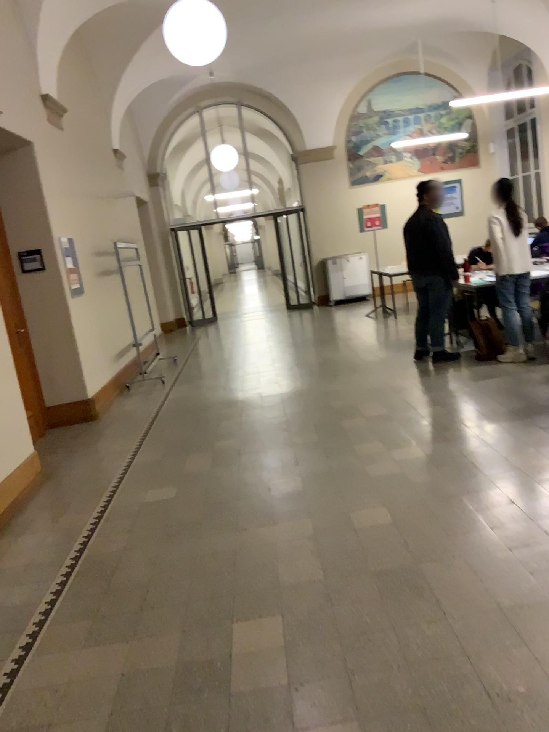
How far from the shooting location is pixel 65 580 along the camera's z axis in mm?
2928

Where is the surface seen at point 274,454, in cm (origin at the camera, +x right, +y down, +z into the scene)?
(1, 68, 426)

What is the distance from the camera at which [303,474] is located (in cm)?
382

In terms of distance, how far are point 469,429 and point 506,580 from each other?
1882 millimetres

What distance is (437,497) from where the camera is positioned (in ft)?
10.6

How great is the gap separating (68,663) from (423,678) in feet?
4.31

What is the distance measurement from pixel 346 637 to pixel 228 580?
0.69m

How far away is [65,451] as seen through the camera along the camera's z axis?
4934mm

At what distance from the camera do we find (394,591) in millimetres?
2441

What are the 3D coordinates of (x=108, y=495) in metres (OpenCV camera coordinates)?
(-1.07, 0.89, 3.95)

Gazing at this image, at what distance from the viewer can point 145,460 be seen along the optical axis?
4520 mm

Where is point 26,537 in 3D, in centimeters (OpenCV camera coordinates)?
(-141, 102, 347)

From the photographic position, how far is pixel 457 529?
2855 millimetres

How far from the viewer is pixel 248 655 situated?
219cm

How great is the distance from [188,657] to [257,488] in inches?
59.7

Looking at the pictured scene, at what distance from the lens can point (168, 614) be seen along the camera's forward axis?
2.53 m

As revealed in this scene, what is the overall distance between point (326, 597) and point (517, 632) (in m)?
0.73
